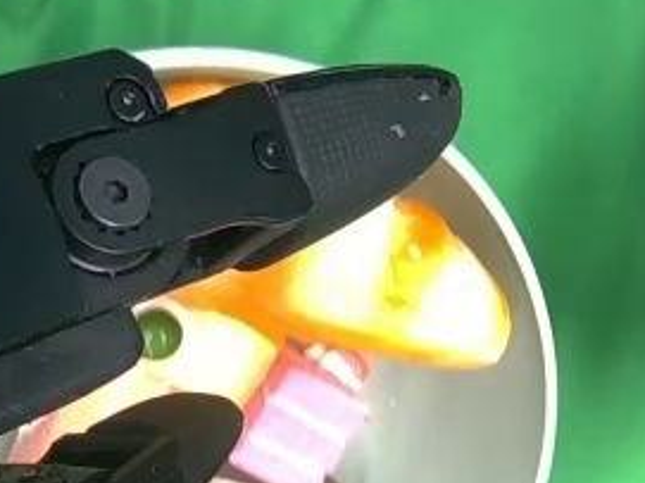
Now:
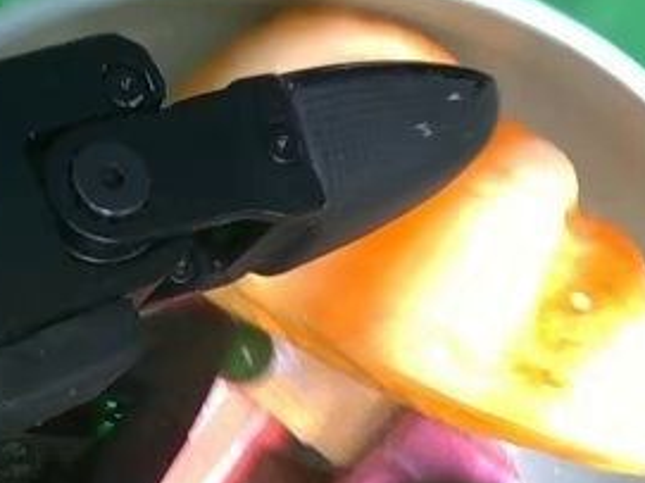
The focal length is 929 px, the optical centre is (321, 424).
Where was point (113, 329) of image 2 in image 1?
on the gripper
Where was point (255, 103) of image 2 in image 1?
on the gripper
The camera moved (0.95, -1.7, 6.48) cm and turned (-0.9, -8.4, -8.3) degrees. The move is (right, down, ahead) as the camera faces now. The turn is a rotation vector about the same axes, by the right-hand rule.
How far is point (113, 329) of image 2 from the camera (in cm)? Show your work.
Match in image 1: it moves with the camera, so can't triangulate
Estimated depth ~ 8.1 cm
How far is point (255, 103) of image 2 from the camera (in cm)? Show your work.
Match in image 1: it moves with the camera, so can't triangulate
Estimated depth ~ 8.7 cm
